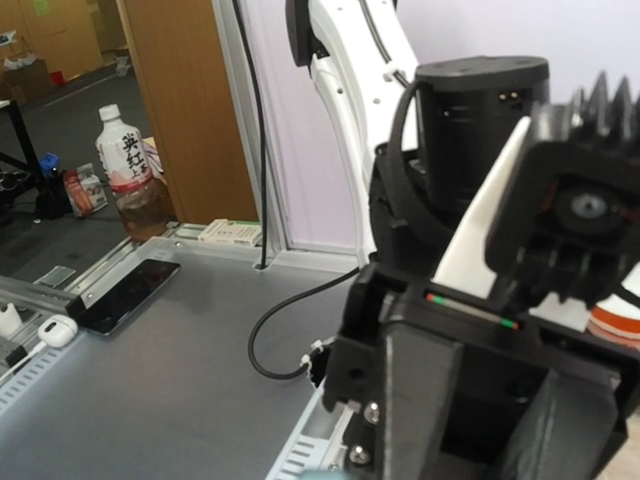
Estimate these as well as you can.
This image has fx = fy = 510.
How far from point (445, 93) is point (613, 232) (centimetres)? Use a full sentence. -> The vector from point (613, 232) to point (445, 93) has a length of 10.3 centimetres.
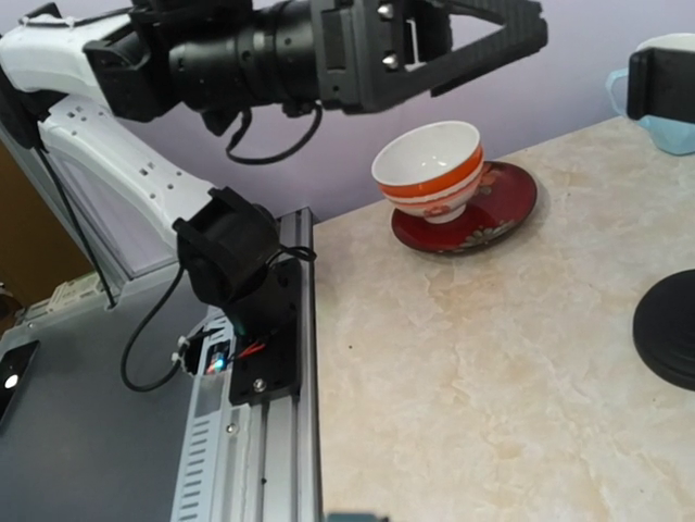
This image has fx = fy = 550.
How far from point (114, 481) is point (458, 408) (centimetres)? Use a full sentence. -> The vector from point (458, 408) to point (114, 481) has a length of 32.6 centimetres.
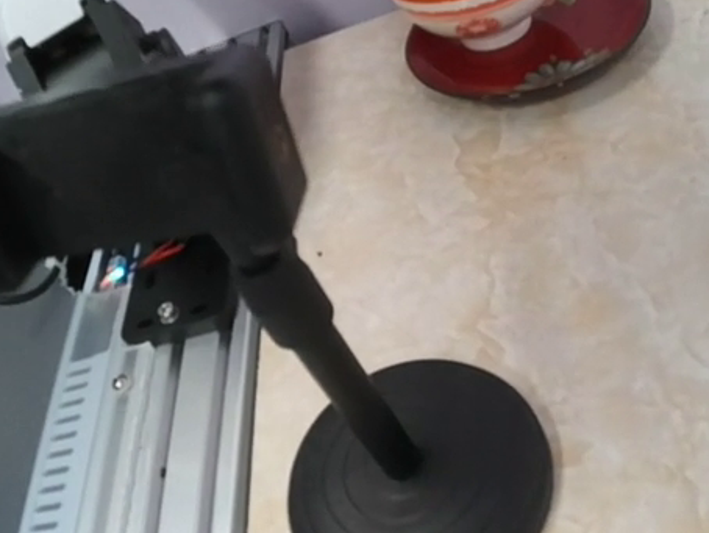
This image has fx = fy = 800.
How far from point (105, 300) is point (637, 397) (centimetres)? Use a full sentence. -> The vector from point (637, 397) to point (105, 300) has a length of 32.2 centimetres.
